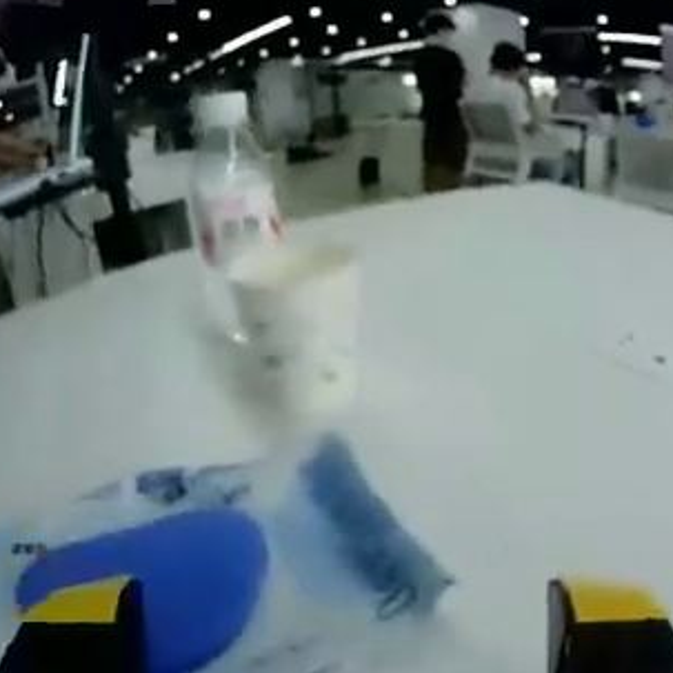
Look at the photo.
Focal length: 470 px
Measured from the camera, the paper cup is 0.218 m away.
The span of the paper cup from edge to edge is 0.059 m.
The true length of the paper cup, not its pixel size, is 0.097 m.
